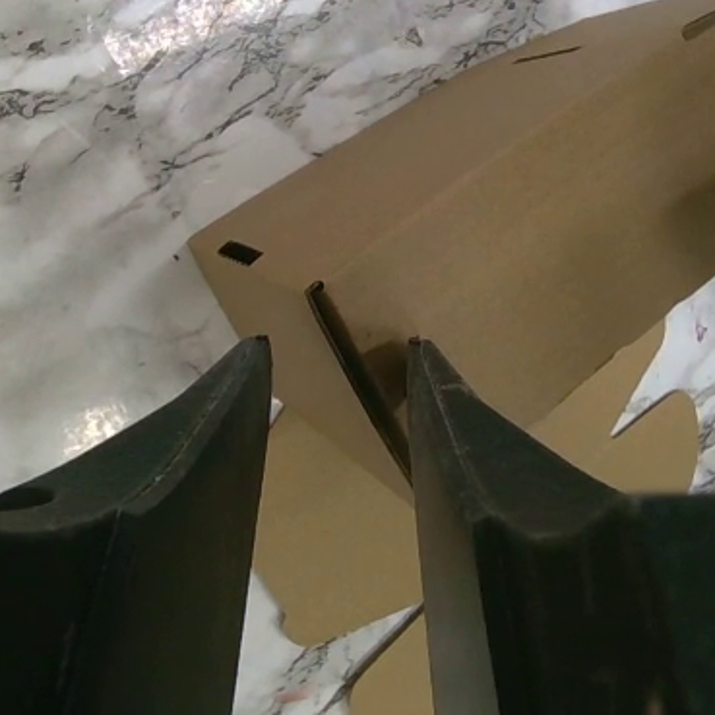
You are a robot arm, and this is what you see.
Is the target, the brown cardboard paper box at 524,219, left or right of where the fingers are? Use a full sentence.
To grasp the brown cardboard paper box at 524,219, the jaws have to slide right.
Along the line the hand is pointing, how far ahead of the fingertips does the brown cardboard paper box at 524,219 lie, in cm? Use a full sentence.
The remaining forward travel before the fingers are even with the brown cardboard paper box at 524,219 is 2.7 cm.
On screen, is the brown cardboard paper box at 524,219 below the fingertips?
No.
